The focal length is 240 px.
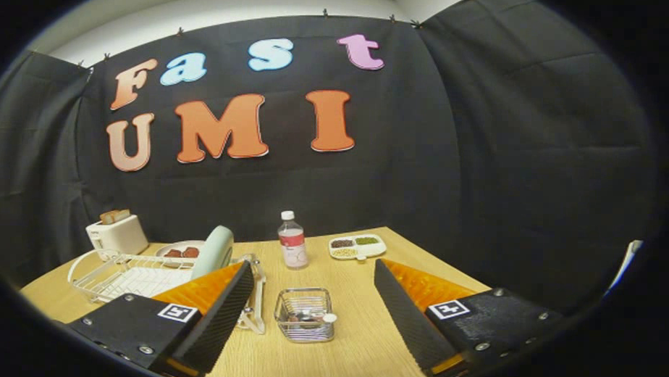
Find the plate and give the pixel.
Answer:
[214, 251]

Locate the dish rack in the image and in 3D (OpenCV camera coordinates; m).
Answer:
(126,274), at (-0.572, 0.290, 0.430)

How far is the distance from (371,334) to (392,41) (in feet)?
3.736

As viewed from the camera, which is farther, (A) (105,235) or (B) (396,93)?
(B) (396,93)

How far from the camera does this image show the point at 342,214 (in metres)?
0.872

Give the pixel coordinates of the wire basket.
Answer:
(305, 315)

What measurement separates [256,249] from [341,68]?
82.4cm

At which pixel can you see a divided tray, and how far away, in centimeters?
(357, 246), 67.9 centimeters

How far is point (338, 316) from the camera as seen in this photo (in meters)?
0.376

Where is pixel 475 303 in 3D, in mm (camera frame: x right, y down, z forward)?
(58, 52, 72)

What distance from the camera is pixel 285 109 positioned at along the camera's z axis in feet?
2.608

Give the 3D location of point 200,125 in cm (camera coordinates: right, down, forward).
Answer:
(-49.0, -26.7, 74.6)

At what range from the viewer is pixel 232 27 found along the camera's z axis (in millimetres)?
708

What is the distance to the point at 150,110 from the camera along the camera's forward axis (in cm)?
69.5

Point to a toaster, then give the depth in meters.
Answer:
(116,234), 0.487 meters

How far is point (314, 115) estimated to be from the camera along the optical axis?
0.815 metres

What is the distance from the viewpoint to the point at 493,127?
2.260 ft

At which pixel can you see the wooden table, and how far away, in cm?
(358, 354), 27.0 cm

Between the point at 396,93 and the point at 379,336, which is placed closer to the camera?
the point at 379,336

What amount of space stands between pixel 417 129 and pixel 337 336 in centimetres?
81.0

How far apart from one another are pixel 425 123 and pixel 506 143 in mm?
334

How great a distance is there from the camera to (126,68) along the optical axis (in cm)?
62.8
